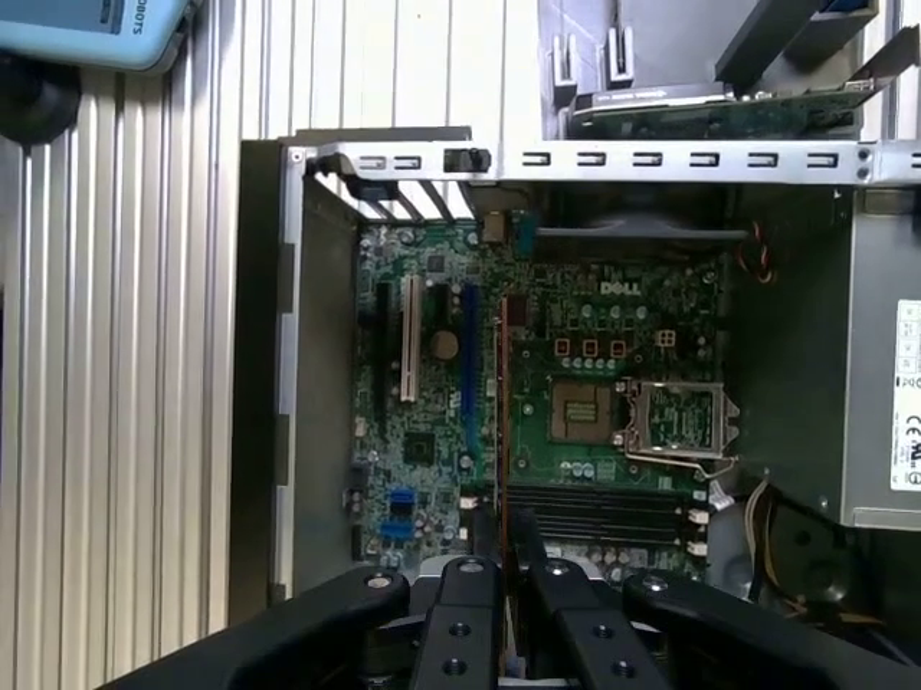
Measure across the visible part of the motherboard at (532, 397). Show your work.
Real size ≈ 24.7 cm
Edges: (356, 390), (732, 407)
Apparent size = sqrt((732 - 356)^2 + (407 - 390)^2) = 376 px
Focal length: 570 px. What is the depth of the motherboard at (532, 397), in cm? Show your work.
Distance from the camera = focal length * real size / apparent size = 570 * 24.7 / 376 = 37.4 cm
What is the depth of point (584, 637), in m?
0.088
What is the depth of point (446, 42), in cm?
40.3
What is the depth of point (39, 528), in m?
0.457
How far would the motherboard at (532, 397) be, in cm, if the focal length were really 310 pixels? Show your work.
Distance from the camera = focal length * real size / apparent size = 310 * 24.7 / 376 = 20.4 cm
